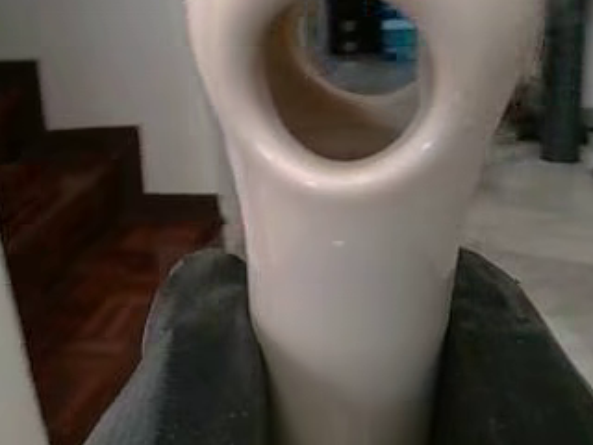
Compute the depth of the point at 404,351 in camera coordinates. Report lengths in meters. 0.072 m
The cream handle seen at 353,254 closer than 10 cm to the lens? yes
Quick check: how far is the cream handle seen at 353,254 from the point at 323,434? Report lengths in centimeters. 2.1 cm
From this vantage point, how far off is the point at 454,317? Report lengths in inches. 3.1 in
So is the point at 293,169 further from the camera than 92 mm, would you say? no
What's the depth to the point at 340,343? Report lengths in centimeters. 7.0 cm
